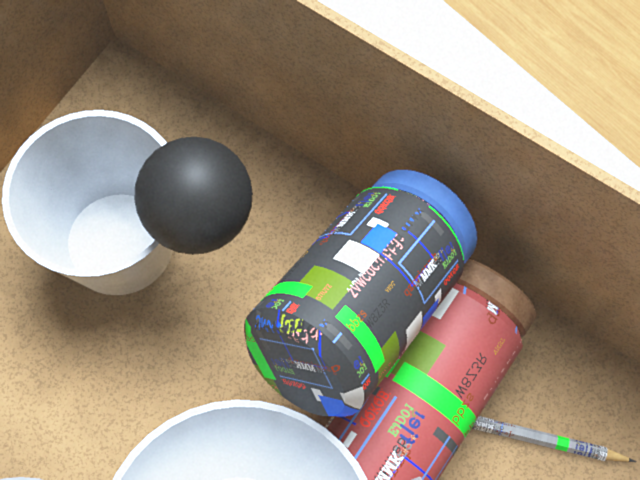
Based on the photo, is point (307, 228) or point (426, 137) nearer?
point (426, 137)

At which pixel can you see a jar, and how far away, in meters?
(361, 293), 0.457 meters

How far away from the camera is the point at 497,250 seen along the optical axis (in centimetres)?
57.1

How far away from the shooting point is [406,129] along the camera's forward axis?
51.1 centimetres

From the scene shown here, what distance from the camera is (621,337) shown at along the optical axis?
569 millimetres

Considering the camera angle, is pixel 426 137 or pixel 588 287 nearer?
pixel 426 137

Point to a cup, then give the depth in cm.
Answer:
[85,201], 60.2 cm

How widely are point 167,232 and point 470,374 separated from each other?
0.165 metres

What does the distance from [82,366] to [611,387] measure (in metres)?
0.297

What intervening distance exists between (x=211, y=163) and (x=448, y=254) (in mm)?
119

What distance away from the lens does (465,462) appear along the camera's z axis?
0.566m

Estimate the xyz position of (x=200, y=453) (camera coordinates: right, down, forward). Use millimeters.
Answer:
(-58, 103, 498)

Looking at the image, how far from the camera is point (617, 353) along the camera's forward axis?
1.926 ft

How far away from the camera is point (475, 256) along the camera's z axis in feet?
1.961

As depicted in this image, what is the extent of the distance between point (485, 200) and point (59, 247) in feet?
0.785

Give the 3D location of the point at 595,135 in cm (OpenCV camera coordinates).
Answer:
(16.9, -6.4, 63.5)

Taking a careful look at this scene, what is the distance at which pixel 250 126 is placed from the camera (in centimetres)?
63.0

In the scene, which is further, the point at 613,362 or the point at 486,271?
the point at 613,362

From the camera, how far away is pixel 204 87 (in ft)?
2.068
